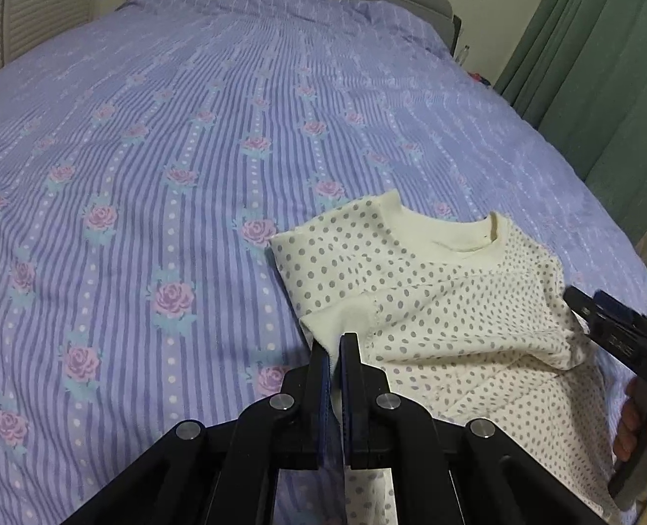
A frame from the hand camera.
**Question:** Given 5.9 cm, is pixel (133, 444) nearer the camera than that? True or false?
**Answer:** false

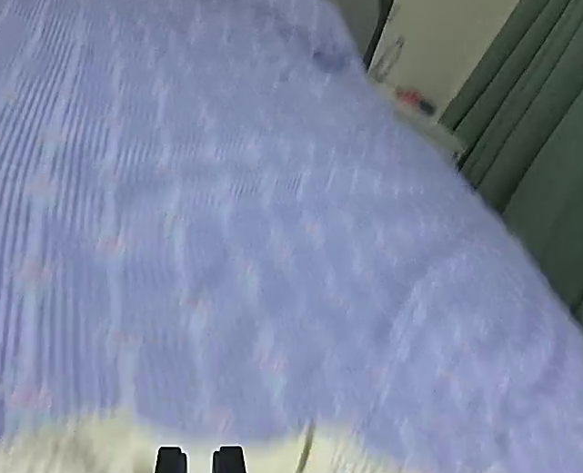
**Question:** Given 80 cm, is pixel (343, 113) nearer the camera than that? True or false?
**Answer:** false

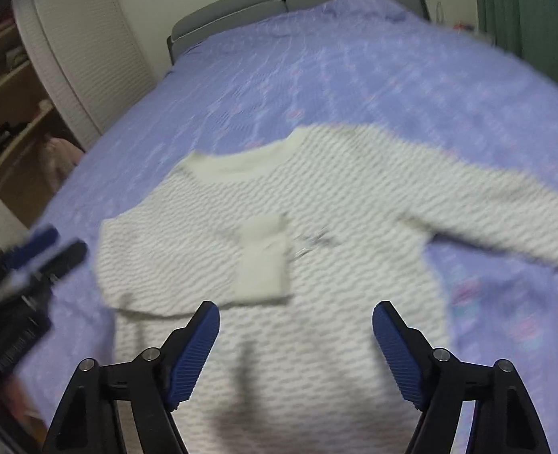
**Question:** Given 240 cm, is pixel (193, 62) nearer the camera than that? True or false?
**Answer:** true

